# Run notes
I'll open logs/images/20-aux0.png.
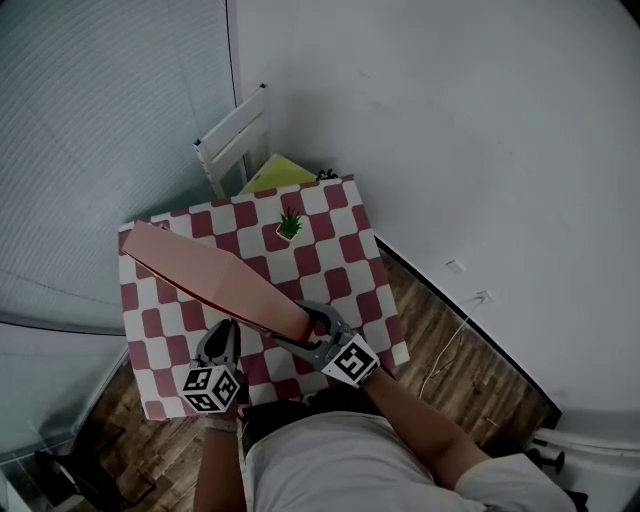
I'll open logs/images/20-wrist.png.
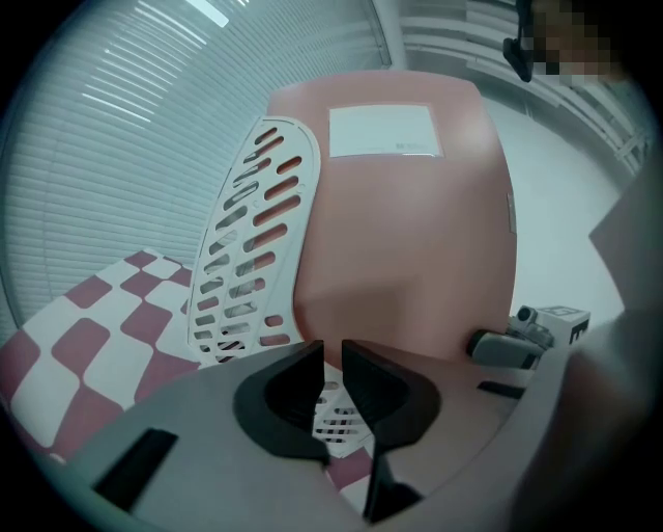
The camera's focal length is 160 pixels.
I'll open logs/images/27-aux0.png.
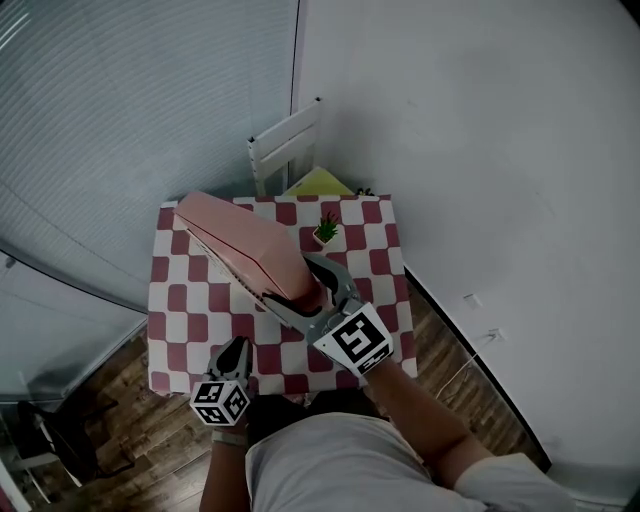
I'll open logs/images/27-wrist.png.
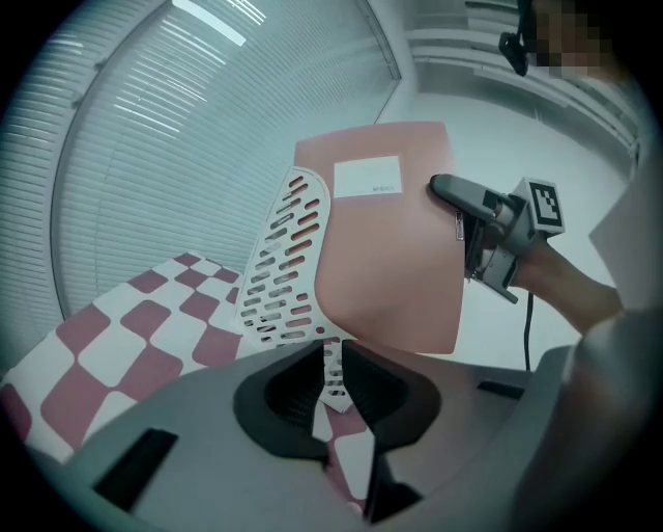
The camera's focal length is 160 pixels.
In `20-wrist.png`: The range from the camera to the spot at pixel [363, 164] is 10.6cm.
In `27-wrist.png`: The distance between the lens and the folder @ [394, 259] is 17.4cm.
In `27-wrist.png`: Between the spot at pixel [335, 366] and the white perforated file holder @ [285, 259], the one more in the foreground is the spot at pixel [335, 366].
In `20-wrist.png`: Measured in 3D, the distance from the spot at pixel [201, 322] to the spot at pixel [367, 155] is 24.8cm.
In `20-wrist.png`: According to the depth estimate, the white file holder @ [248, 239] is 12.8cm from the camera.
